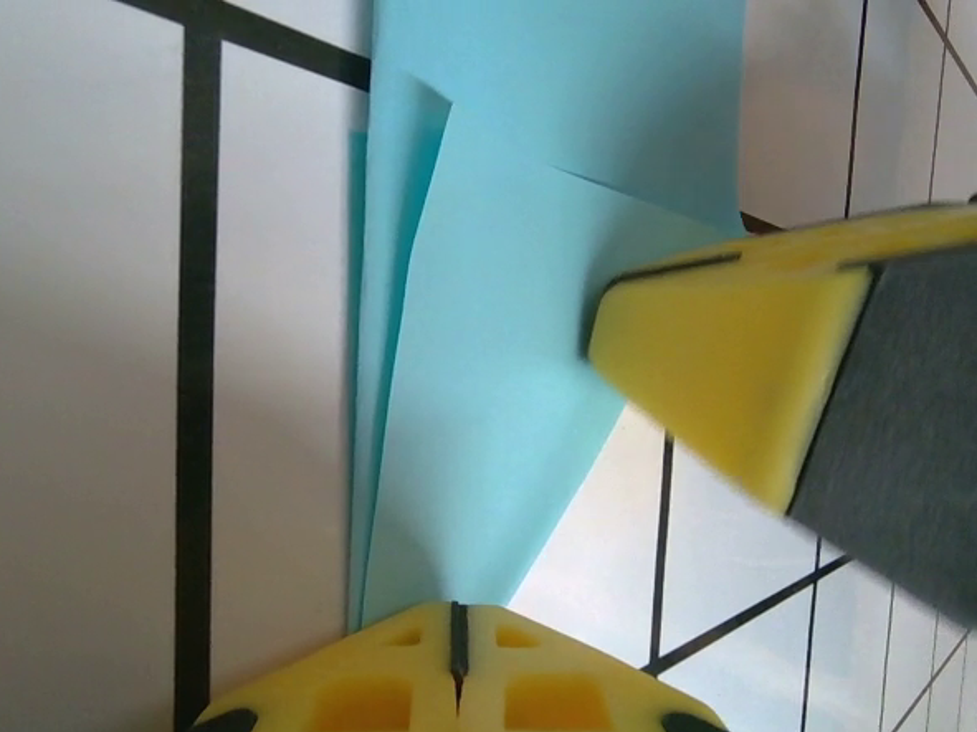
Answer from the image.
lateral/vertical alignment correction for the folded layers at column 501, row 331
In centimeters, please.
0.7 centimetres to the right, 3.7 centimetres up
Along the gripper's pointing direction, how far is the fingertip plane from the folded layers at column 501, row 331 in centimeters?
2.5 centimetres
